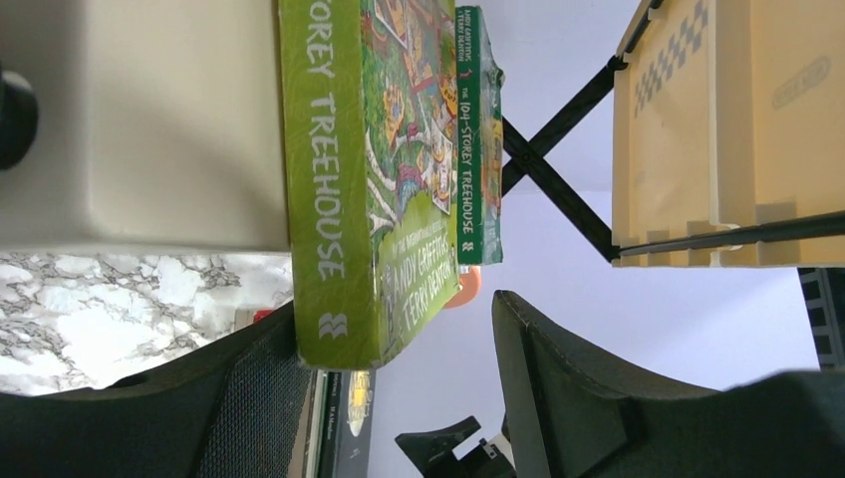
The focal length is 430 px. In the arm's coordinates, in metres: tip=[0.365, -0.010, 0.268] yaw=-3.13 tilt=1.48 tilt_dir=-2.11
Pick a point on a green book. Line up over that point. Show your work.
Green book: at (368, 49)
Going straight down, the gripper lands at: (405, 298)
Error right in the image ≈ -0.046 m
Error up in the image ≈ 0.065 m
Image right, in the arm's axes = (cos(yaw), sin(yaw)) = (cos(-3.13), sin(-3.13)) = (-1.000, -0.012)
Image up, in the arm's axes = (-sin(yaw), cos(yaw)) = (0.012, -1.000)
Move = error right * image right + error up * image up = -0.046 * (-1.000, -0.012) + 0.065 * (0.012, -1.000) = (0.047, -0.064) m
New position = tip + move = (0.365, -0.010) + (0.047, -0.064) = (0.412, -0.074) m
Length of the move = sqrt(0.047^2 + (-0.064)^2) = 0.079 m
Lined up to begin with (within 0.02 m)? 0.079 >= 0.02, so no
